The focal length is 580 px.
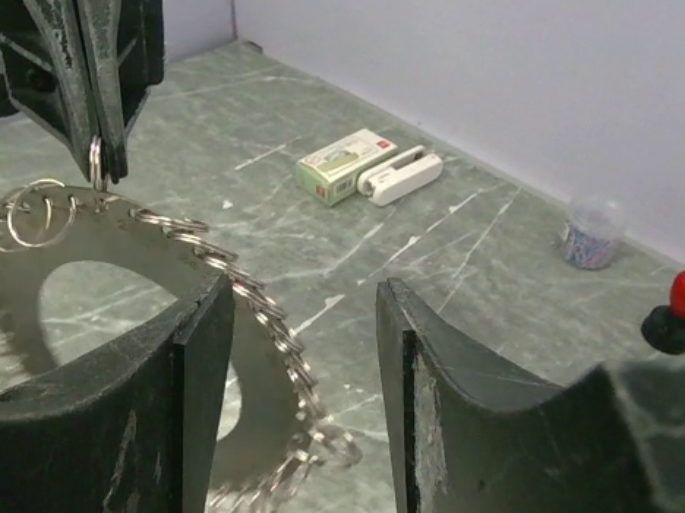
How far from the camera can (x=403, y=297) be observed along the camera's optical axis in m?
0.13

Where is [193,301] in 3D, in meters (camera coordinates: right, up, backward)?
(-0.032, -0.009, -0.122)

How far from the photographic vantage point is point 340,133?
743mm

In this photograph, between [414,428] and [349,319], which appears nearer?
[414,428]

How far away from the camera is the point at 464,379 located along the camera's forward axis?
8.1 cm

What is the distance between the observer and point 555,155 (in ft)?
2.18

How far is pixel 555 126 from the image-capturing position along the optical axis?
2.115 feet

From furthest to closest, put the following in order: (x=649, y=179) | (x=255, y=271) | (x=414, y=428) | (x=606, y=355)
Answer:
(x=649, y=179) > (x=255, y=271) > (x=606, y=355) > (x=414, y=428)

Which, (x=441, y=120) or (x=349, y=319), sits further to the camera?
(x=441, y=120)

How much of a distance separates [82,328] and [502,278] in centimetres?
39.7

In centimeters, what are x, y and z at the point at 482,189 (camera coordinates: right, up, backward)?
(16.3, 8.0, -67.5)

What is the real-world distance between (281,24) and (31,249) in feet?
2.54

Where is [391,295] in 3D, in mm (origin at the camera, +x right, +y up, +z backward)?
(11, -8, -127)

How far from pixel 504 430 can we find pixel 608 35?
0.61 metres

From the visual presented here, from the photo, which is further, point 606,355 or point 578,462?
point 606,355

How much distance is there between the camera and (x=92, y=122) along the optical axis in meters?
0.17

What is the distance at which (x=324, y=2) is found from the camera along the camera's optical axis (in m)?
0.78

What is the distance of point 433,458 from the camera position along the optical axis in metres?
0.08

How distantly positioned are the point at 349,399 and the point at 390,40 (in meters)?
0.48

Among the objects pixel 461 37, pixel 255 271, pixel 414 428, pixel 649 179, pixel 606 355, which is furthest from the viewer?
pixel 461 37

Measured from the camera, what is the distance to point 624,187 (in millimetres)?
628

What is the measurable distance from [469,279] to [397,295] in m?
0.46
